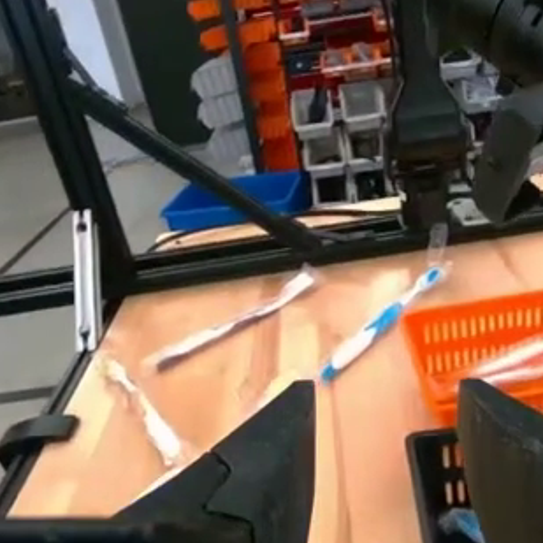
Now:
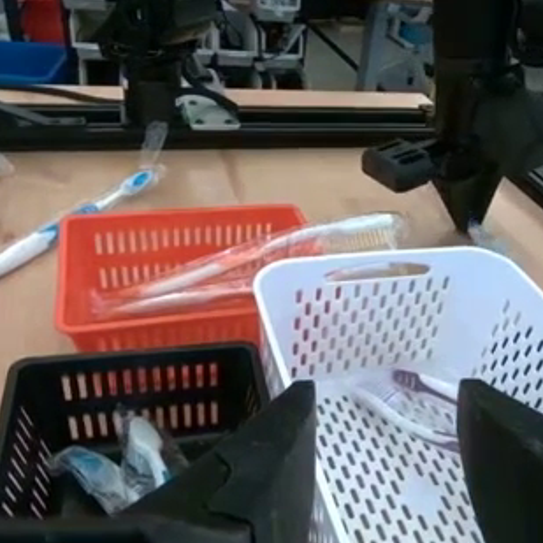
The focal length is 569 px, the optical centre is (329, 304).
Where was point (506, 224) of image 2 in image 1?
out of view
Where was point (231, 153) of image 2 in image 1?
[501, 242]
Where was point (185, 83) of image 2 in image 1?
[452, 188]
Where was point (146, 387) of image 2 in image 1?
hidden
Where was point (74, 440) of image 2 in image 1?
[450, 503]
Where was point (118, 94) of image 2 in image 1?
[390, 205]
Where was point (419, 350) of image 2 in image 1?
out of view
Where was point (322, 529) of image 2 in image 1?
out of view
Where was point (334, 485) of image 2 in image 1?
out of view
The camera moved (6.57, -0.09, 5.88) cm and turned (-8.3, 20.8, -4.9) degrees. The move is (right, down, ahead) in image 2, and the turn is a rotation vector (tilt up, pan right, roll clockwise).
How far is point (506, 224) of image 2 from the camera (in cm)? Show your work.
Same point in image 1: out of view, so can't triangulate
Depth ≈ 53.6 cm
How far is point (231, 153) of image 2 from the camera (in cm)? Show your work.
Same point in image 1: (501, 242)
Lens distortion: small
Without the rotation = (501, 242) rotated by (8.3, -20.8, 4.9) degrees = (299, 166)
Shift in x = 299 − 231 = 68 px
Pixels from centre = 299 − 329 = -30 px
Depth = (focal length × move right − pixels from centre × move ahead) / shift = (569 × 6.57 − (-30) × 5.88) / 68 = (3738.33 − (-176.4)) / 68 = 3914.73 / 68 = 57.6 cm
